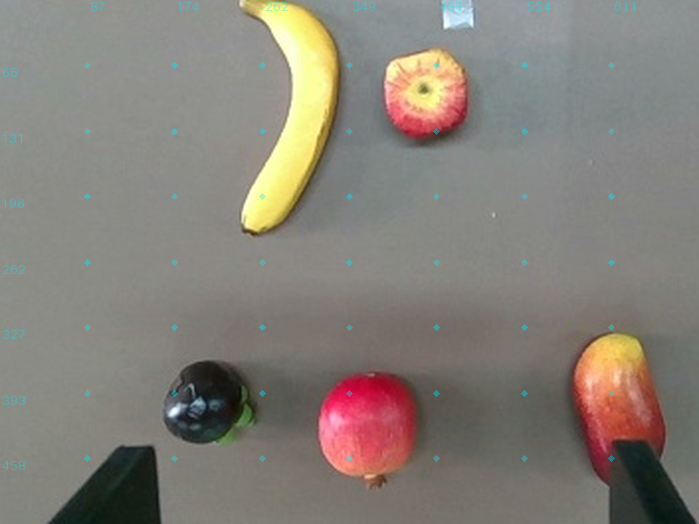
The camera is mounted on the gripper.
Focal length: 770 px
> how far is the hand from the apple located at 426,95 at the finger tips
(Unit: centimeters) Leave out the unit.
41.6
